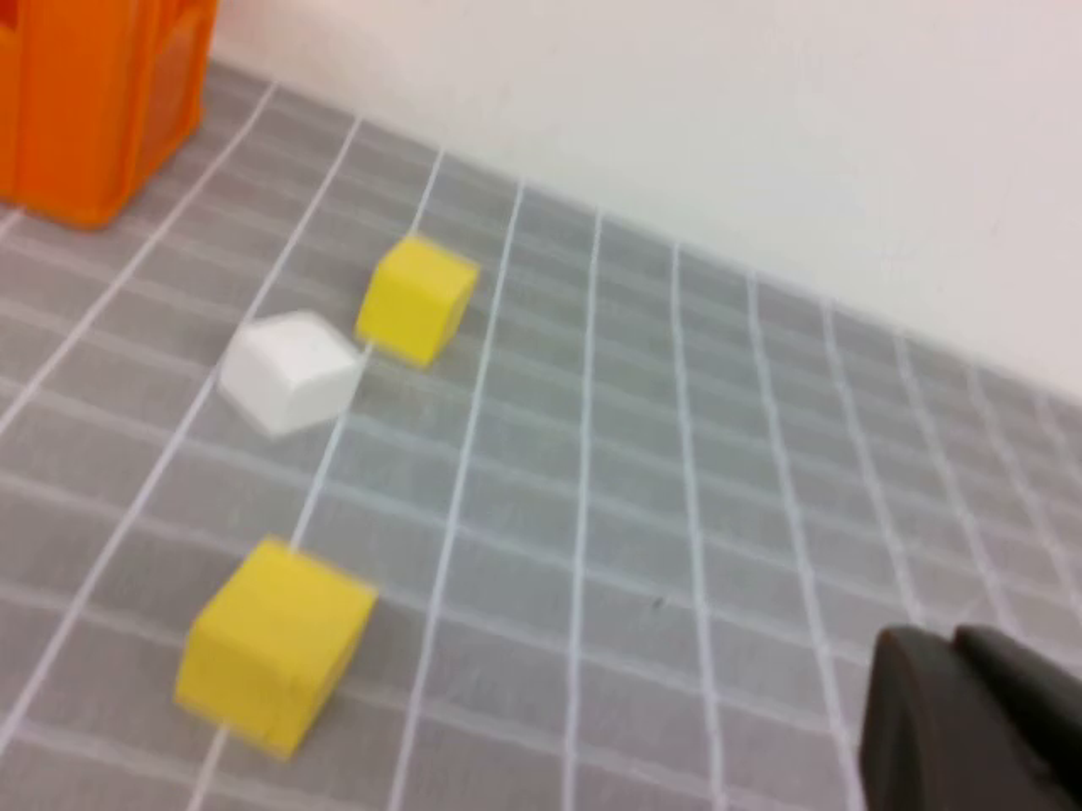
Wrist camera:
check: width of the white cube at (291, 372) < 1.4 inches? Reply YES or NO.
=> NO.
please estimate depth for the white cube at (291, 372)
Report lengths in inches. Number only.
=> 14.1
